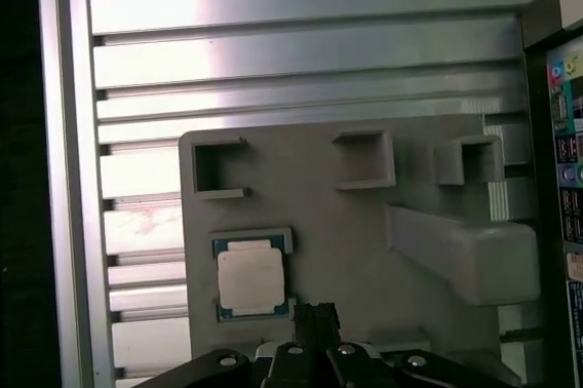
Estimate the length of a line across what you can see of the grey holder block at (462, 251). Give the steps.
Actual size ≈ 2.7 cm
Endpoints: (457, 292), (466, 222)
Apparent size = sqrt((466 - 457)^2 + (292 - 222)^2) = 71 px
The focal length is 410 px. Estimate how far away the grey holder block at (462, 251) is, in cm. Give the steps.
Depth = focal length * actual size / apparent size = 410 * 2.7 / 71 = 15.6 cm
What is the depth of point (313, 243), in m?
0.285
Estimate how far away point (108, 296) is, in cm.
28.8
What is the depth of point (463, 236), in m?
0.153
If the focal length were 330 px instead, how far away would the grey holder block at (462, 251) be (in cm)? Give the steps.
Depth = focal length * actual size / apparent size = 330 * 2.7 / 71 = 12.5 cm
